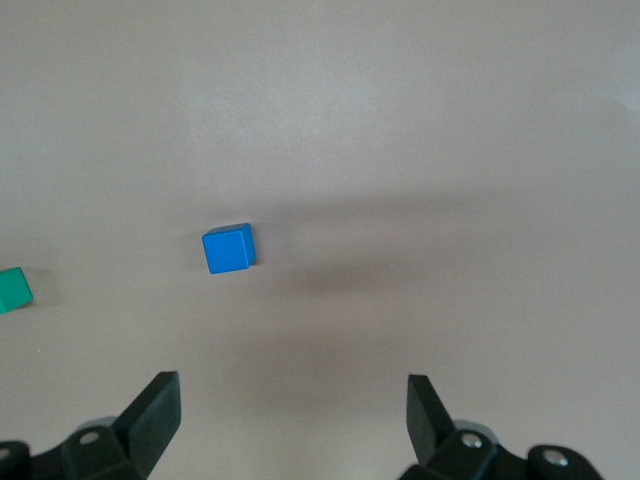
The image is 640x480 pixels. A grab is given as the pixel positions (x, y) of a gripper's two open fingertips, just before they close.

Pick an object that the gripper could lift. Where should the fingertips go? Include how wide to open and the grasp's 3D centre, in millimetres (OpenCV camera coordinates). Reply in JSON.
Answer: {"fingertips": [[225, 276], [248, 217]], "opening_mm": 86, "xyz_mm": [-110, 8, 497]}

